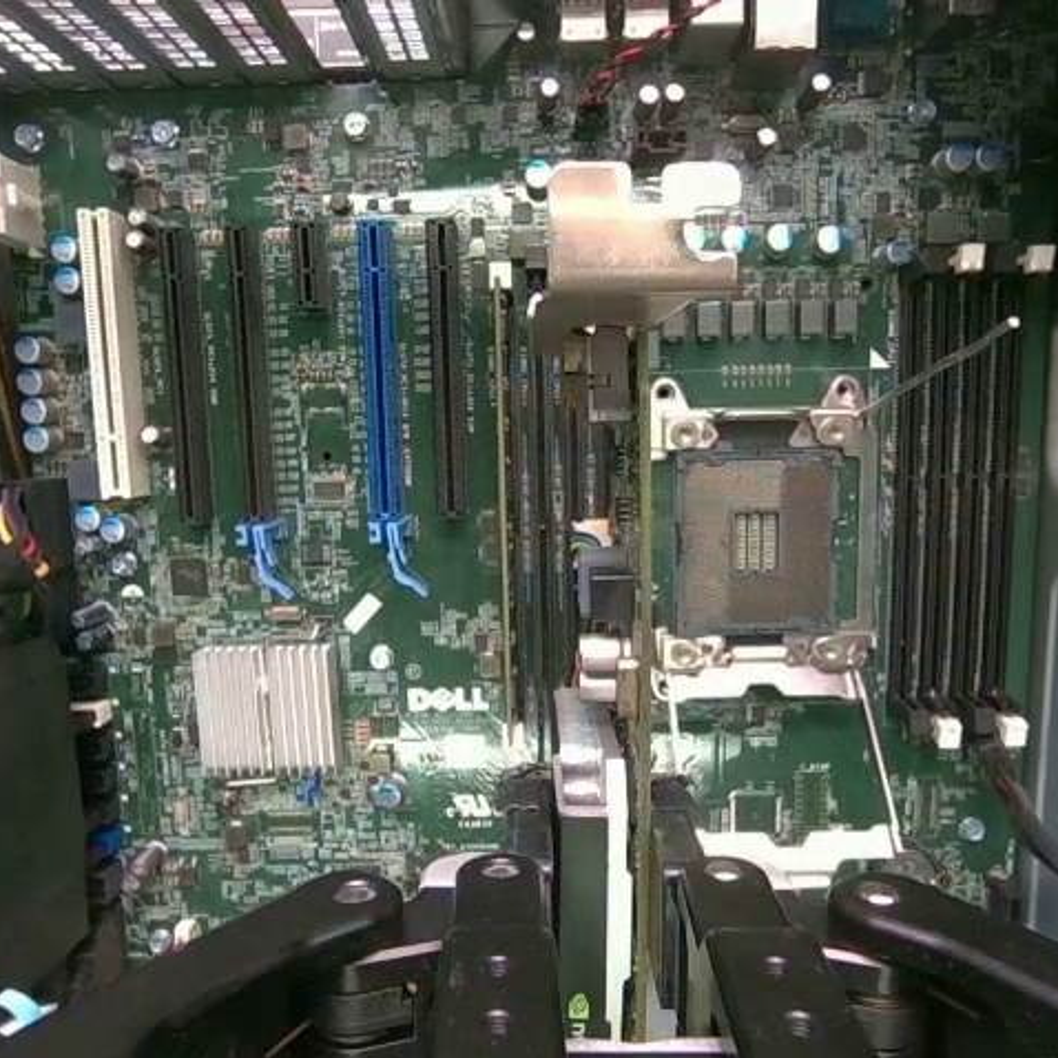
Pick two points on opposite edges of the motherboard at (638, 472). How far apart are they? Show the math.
Physical size ≈ 30.3 cm
Opposite edges: (75, 509), (1038, 446)
Size in the image = sqrt((1038 - 75)^2 + (509 - 446)^2) = 965 px
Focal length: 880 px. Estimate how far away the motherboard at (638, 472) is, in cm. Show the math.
Distance = focal length * physical size / size in the image = 880 * 30.3 / 965 = 27.6 cm
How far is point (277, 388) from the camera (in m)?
0.272
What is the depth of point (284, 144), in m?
0.262
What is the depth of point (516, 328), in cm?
26.5
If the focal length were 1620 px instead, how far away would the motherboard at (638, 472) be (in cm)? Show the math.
Distance = focal length * physical size / size in the image = 1620 * 30.3 / 965 = 50.9 cm
